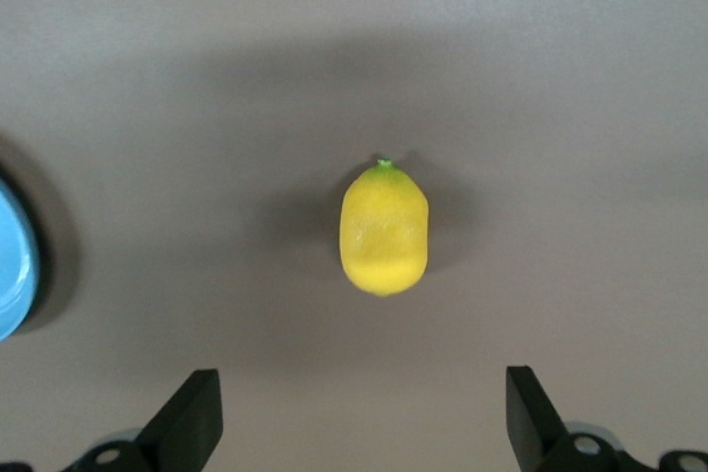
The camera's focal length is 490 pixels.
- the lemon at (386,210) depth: 29.8 cm
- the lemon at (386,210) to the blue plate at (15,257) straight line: 30.6 cm
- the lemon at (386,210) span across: 5.5 cm
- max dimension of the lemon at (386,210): 9.1 cm
